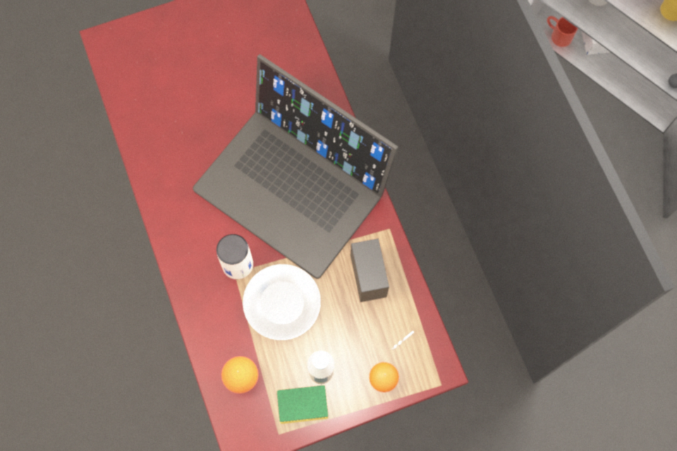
(1) longest dimension the sponge at [302, 404]
Give it in feet.
Solution: 0.3 ft
(2) Hey, how wide's the sponge at [302, 404]? Give it in feet.
Solution: 0.2 ft
(3) What's the minimum gripper opening that fits around the plate at [281, 301]? Give it in feet.
Solution: 0.5 ft
(4) The block at [369, 270] less wide than 0.38 ft?
Solution: Yes
(5) I'm curious how long the block at [369, 270] is. Give it in feet.
Solution: 0.4 ft
(6) Looking at the laptop at [299, 172], how wide is it? Give it in feet.
Solution: 1.1 ft
